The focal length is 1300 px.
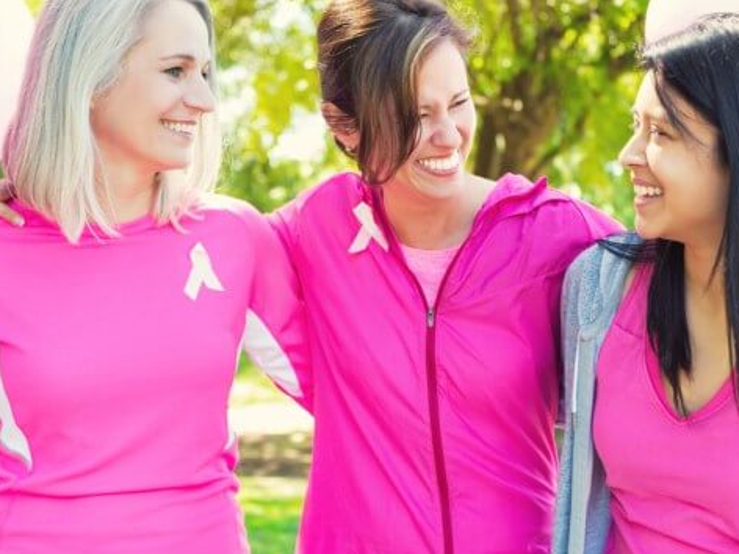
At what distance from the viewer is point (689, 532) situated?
2139 mm

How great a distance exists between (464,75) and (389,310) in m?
0.50

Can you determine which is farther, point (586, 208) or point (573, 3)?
point (573, 3)

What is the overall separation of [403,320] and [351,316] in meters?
0.11

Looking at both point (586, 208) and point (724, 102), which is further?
point (586, 208)

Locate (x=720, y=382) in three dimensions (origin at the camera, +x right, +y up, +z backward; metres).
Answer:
(0.58, -0.18, -2.15)

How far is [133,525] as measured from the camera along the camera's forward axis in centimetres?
240

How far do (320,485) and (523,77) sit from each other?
6.92 m

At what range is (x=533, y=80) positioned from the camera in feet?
29.5

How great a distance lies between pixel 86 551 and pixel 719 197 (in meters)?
1.28

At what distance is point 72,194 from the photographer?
2.45 metres

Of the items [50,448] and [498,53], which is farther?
[498,53]

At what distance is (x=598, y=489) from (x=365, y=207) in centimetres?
76

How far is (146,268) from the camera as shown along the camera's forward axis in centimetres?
251

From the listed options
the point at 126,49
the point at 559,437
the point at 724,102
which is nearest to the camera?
the point at 724,102

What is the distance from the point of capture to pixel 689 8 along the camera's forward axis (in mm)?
2907

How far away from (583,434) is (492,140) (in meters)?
7.12

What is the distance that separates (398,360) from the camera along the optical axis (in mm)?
2549

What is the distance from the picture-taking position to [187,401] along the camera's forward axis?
246 centimetres

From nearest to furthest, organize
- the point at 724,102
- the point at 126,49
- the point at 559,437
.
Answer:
the point at 724,102 < the point at 126,49 < the point at 559,437

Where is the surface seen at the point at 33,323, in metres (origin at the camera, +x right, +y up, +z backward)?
(-0.61, -0.08, -2.41)

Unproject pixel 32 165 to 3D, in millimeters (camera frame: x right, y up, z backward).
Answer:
(-639, 213, -2499)

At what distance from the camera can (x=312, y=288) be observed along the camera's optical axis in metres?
2.71
